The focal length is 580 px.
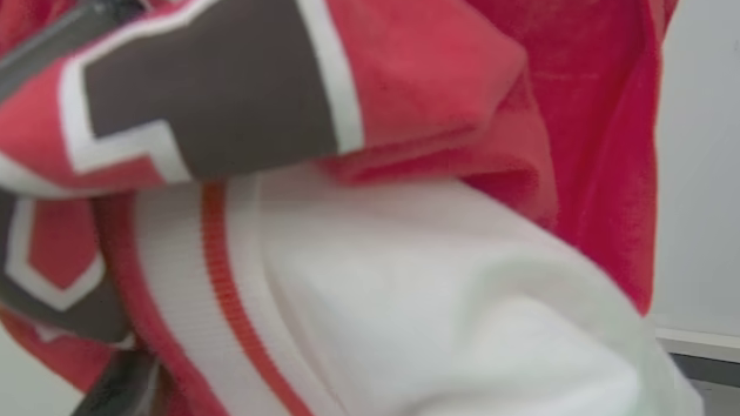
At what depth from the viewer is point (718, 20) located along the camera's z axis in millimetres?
491

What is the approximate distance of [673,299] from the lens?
2.208ft

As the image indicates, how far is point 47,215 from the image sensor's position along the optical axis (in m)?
0.065

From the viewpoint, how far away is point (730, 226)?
583 millimetres
